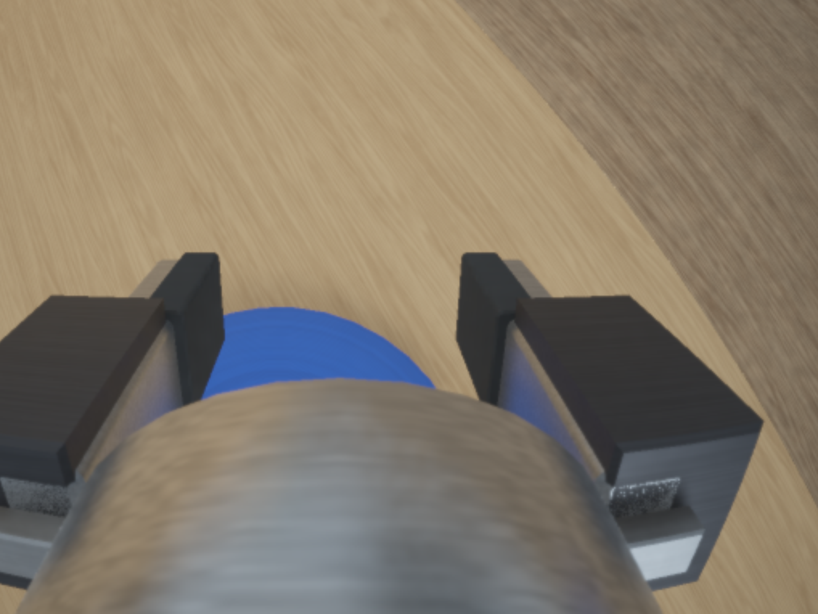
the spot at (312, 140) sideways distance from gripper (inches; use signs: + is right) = -0.9
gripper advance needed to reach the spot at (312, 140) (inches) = 14.2
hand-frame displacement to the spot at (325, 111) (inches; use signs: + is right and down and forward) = [-0.5, -0.6, +14.9]
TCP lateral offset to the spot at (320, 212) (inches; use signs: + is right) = -0.6
